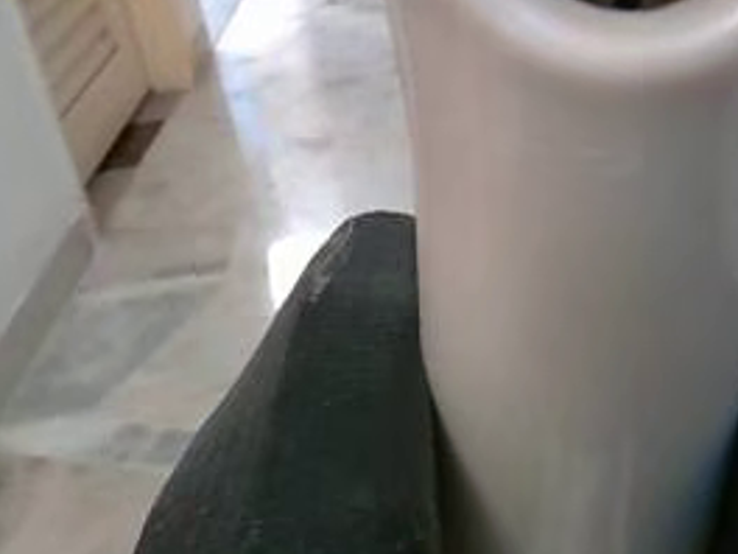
[request] Distance of the spot at x=367, y=356 from the lens (cm)? Roughly is fine. Say it as you would aloud.
[reply] Seven centimetres.
[request] Distance of the spot at x=485, y=505 from the lens (cm)? Roughly is fine. Say it as you would aloud.
[reply] Seven centimetres.
[request] Distance of the spot at x=448, y=320 from the lens (cm)? Roughly is fine. Say it as you would aloud.
[reply] Seven centimetres.
[request] Distance of the spot at x=459, y=286 from the lens (cm)? Roughly is fine. Say it as you would aloud.
[reply] Six centimetres.
[request] Distance of the spot at x=518, y=465 from the lens (cm)? Roughly is fine. Say it as you would aloud.
[reply] Seven centimetres.
